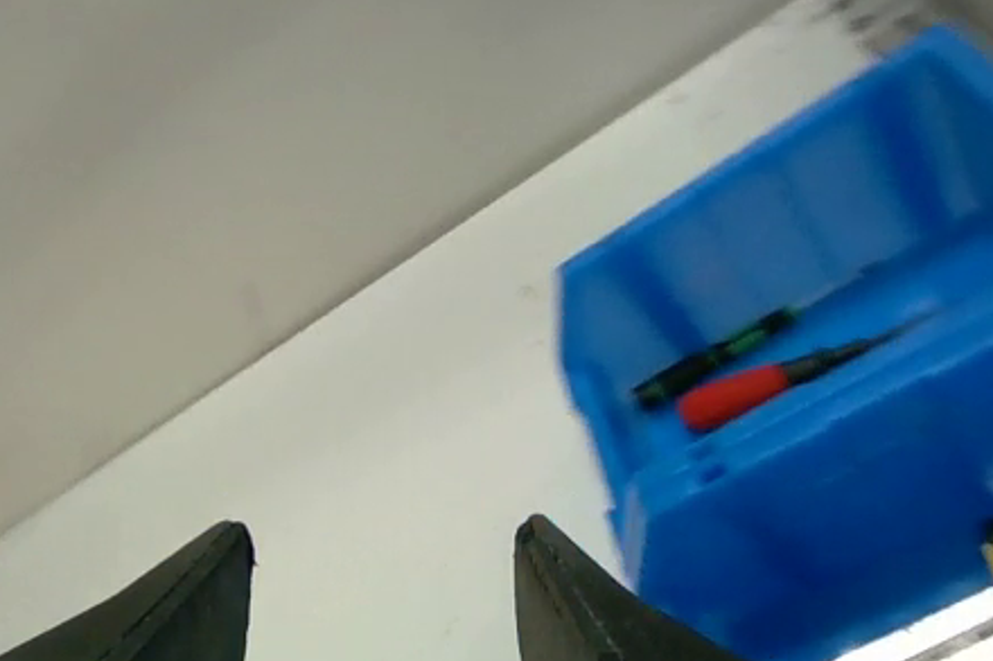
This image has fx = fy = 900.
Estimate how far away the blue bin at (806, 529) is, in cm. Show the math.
Real size ≈ 25.0 cm
Edges: (845, 86), (845, 648)
Apparent size = 648 − 86 = 562 px
Distance from the camera = focal length × real size ÷ apparent size = 900 × 25.0 ÷ 562 = 40.0 cm
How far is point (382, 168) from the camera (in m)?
0.69
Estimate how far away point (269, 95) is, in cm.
64.2
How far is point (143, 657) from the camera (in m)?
0.09
